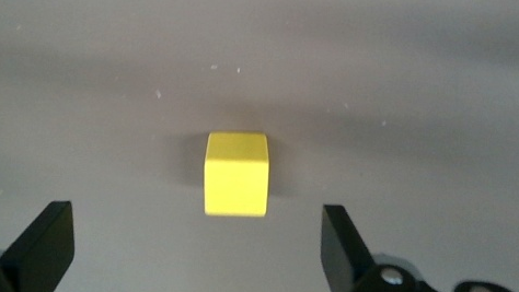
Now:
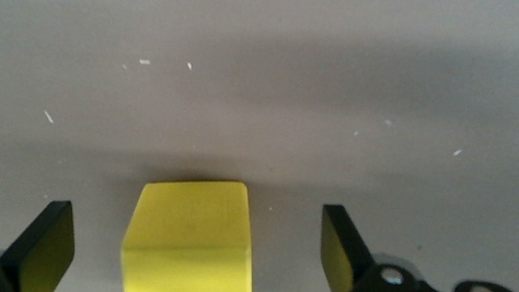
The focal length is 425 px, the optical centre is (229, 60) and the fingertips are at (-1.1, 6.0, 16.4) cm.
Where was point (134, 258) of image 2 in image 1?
[213, 168]
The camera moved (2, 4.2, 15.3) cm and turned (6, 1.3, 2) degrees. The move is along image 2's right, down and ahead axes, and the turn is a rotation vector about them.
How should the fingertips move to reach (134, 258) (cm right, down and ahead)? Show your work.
In image 1: (213, 168)
Lens distortion: small
Without the rotation = (213, 168) rotated by (-6, -1.3, -2) degrees = (207, 218)
Shift in x = 207 - 134 = 73 px
Pixels from centre = 207 - 229 = -22 px
Depth = (focal length × move right - pixels from centre × move ahead) / shift = (425 × 2 - (-22) × 15.3) / 73 = (850 - (-336.6)) / 73 = 1186.6 / 73 = 16.3 cm
Right of the camera = (x - centre x) × depth / focal length = (134 - 229) × 16.3 / 425 = -3.6 cm
Down from the camera = (y - centre y) × depth / focal length = (258 - 60) × 16.3 / 425 = 7.6 cm
From the fingertips = (right, down, depth) - fingertips = (-3.6, 7.6, 16.3) - (-1.1, 6.0, 16.4) = (-2.5, 1.6, -0.1) cm
Between the fingers? maybe
